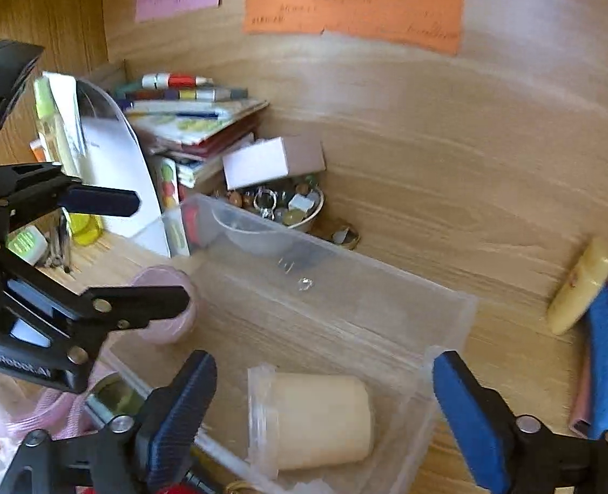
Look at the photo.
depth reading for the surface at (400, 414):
8.1 inches
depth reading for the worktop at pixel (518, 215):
10.5 inches
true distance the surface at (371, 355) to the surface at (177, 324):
5.8 inches
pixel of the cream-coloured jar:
(323, 420)
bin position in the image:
(383, 290)
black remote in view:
no
